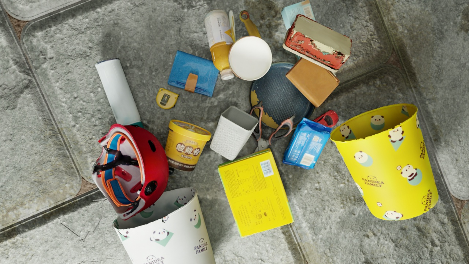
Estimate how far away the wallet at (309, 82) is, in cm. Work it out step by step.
Edge pixels: (296, 62), (329, 95)
Actual size ~ 13.0 cm
Size in pixels = sqrt((329 - 296)**2 + (95 - 62)**2) = 47 px
Focal length ~ 340 px
Depth = focal length * actual size / size in pixels = 340 * 13.0 / 47 = 94.0 cm
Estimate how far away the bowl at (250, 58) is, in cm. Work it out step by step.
Edge pixels: (250, 35), (250, 80)
Actual size ~ 11.9 cm
Size in pixels = 80 - 35 = 45 px
Depth = focal length * actual size / size in pixels = 340 * 11.9 / 45 = 89.9 cm
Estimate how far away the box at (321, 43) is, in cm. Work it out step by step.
Edge pixels: (288, 29), (347, 58)
Actual size ~ 17.6 cm
Size in pixels = sqrt((347 - 288)**2 + (58 - 29)**2) = 66 px
Depth = focal length * actual size / size in pixels = 340 * 17.6 / 66 = 90.7 cm
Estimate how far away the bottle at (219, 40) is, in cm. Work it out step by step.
Edge pixels: (214, 9), (228, 79)
Actual size ~ 19.8 cm
Size in pixels = sqrt((228 - 214)**2 + (79 - 9)**2) = 71 px
Depth = focal length * actual size / size in pixels = 340 * 19.8 / 71 = 94.8 cm
